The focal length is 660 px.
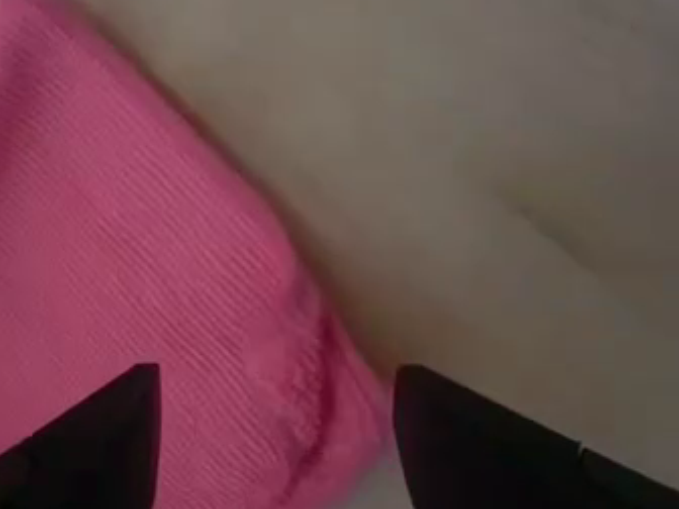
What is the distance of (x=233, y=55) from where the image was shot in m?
0.144

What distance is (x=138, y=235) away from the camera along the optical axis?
14.9 cm

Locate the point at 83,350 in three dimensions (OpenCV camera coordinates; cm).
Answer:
(-6.4, 2.4, 15.6)

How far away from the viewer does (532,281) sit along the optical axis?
0.132 metres

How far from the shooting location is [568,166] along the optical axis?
12.9cm

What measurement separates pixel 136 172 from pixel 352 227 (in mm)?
52

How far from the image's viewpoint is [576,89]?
0.128 meters

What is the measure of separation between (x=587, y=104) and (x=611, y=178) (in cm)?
1.4

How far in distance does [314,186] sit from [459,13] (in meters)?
0.043

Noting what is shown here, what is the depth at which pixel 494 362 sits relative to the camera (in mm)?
134

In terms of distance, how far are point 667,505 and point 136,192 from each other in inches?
4.71

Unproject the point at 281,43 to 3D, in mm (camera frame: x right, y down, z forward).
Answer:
(-13, -45, 141)

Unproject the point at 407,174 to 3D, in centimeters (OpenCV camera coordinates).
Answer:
(1.3, -1.6, 13.6)

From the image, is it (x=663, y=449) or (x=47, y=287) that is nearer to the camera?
(x=663, y=449)

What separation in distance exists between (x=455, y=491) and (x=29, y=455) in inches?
2.11

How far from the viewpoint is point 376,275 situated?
139 millimetres

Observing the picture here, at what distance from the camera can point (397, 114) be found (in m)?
0.136

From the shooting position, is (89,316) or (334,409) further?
(89,316)

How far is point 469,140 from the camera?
0.436 ft

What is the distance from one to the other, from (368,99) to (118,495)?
0.093 meters

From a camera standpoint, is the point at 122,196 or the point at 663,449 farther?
the point at 122,196
